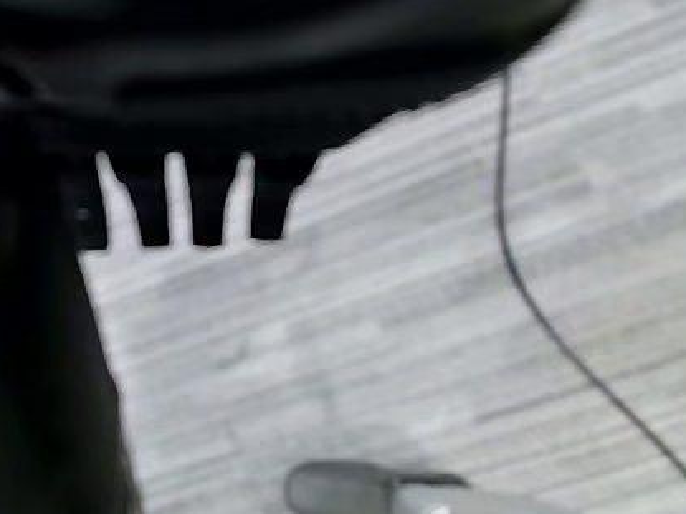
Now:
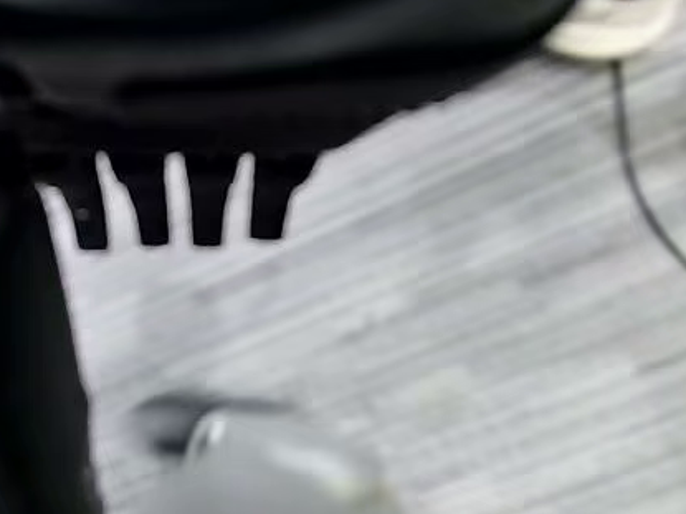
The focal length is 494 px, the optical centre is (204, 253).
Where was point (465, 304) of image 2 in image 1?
[329, 341]
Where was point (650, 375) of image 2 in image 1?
[487, 424]
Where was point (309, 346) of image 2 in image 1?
[188, 370]
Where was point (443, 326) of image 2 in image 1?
[308, 360]
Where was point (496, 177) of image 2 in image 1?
[370, 220]
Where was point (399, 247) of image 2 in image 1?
[277, 280]
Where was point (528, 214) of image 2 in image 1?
[395, 258]
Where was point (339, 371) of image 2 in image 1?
[212, 395]
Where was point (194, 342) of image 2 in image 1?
hidden
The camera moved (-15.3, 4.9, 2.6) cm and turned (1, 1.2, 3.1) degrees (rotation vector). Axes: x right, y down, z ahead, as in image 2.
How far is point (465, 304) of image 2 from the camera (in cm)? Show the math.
Same point in image 1: (329, 341)
Lens distortion: small
With the camera's turn undone = (329, 341) rotated by (-1, -1.2, -3.1) degrees = (323, 343)
Shift in x = 323 − 465 = -142 px
Pixels from centre = 323 − 204 = 119 px
Depth = (focal length × move right − pixels from centre × move ahead) / shift = (494 × (-15.3) − 119 × 2.6) / (-142) = (-7558.2 − 309.4) / (-142) = -7867.6 / (-142) = 55.4 cm
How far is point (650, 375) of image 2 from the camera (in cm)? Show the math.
Same point in image 1: (487, 424)
Lens distortion: small
With the camera's turn undone = (487, 424) rotated by (-1, -1.2, -3.1) degrees = (484, 416)
Shift in x = 484 − 650 = -166 px
Pixels from centre = 484 − 204 = 280 px
Depth = (focal length × move right − pixels from centre × move ahead) / shift = (494 × (-15.3) − 280 × 2.6) / (-166) = (-7558.2 − 728) / (-166) = -8286.2 / (-166) = 49.9 cm
